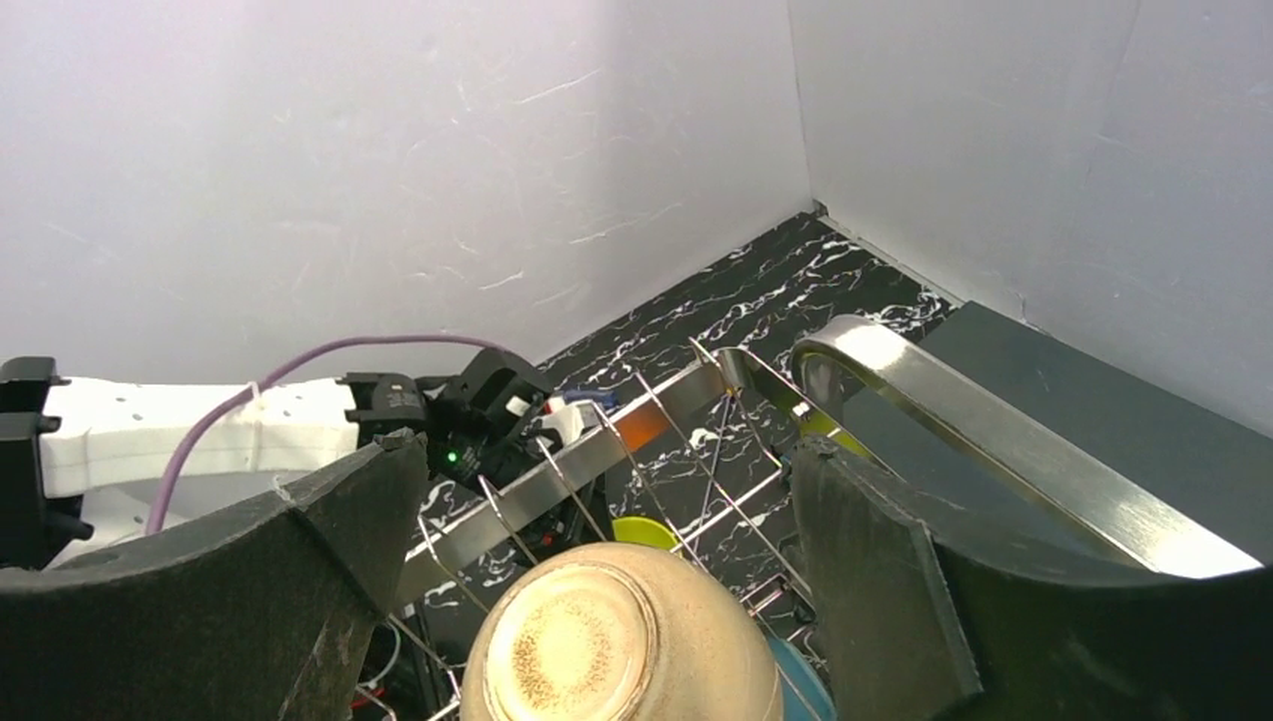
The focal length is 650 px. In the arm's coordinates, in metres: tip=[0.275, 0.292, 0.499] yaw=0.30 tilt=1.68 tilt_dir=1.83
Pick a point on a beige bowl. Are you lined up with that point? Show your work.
Beige bowl: at (616, 637)
Going straight down, the gripper lands at: (692, 617)
Gap right in the image: about -0.023 m
Gap up in the image: about -0.006 m
Image right, in the arm's axes = (cos(yaw), sin(yaw)) = (cos(0.30), sin(0.30)) = (0.955, 0.296)
Image up, in the arm's axes = (-sin(yaw), cos(yaw)) = (-0.296, 0.955)
Move = gap right * image right + gap up * image up = -0.023 * (0.955, 0.296) + (-0.006) * (-0.296, 0.955) = (-0.020, -0.013) m
New position = tip + move = (0.275, 0.292) + (-0.020, -0.013) = (0.255, 0.279) m
Length of the move = sqrt((-0.020)^2 + (-0.013)^2) = 0.024 m
Lined up (within 0.02 m)? 0.024 >= 0.02, so no
